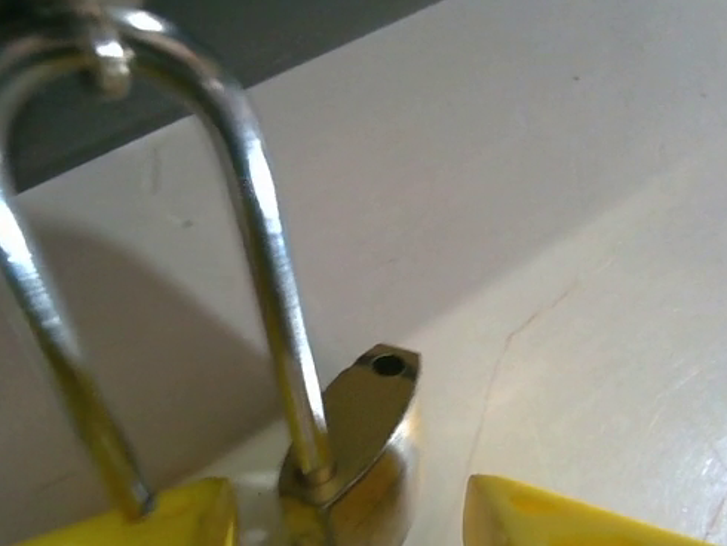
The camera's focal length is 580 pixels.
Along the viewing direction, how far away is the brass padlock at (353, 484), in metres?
0.070m.
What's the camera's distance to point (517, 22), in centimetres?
Maybe 11.7cm.
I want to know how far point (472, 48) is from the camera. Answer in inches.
Estimated at 4.5in.
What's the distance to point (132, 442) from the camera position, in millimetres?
Looks like 90mm.
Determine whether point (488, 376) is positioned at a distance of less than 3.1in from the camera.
no
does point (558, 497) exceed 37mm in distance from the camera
yes
